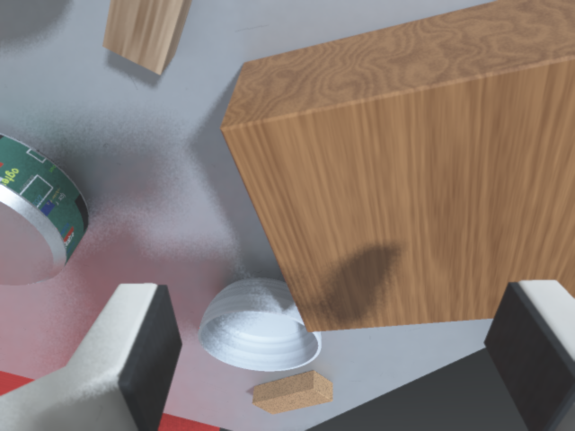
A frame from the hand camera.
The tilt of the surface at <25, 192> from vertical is 1°.
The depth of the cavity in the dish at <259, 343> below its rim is 2 cm.
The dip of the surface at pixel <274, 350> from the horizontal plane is 77°.
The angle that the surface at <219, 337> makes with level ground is 77°.
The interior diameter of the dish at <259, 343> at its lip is 8 cm.
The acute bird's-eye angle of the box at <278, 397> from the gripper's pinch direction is 37°.
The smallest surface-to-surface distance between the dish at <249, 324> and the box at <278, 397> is 7 cm.
